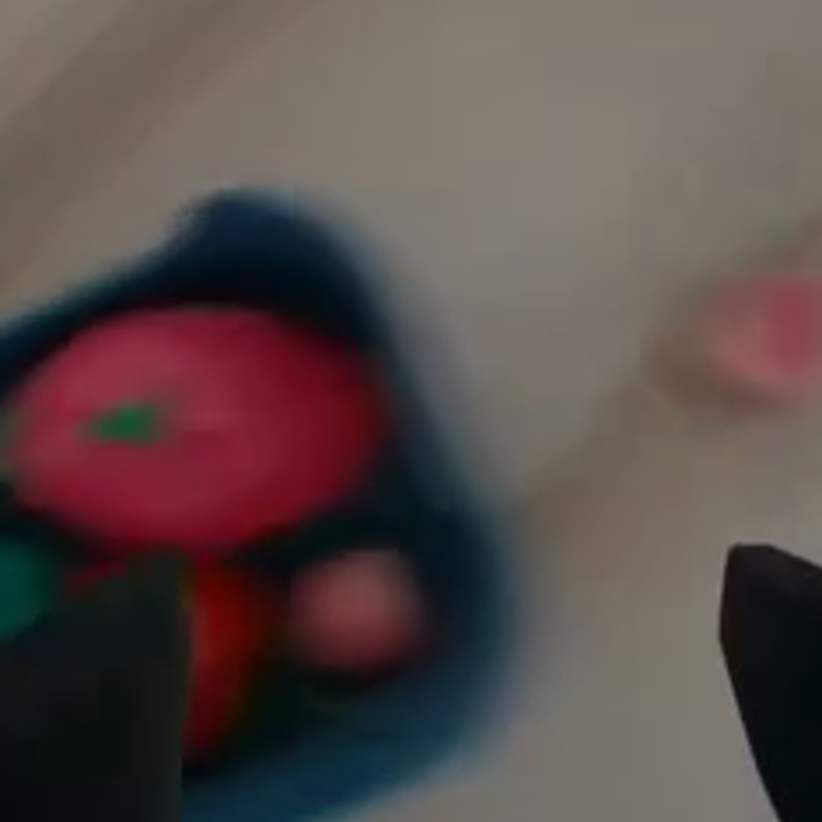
(1) To place the red tomato @ (190, 421) at the horizontal centre of the image, should we move it left or right?
Solution: right
(2) Is the red tomato @ (190, 421) too wide for the jaws at an opening of 20 millimeters? (yes/no)
Solution: yes
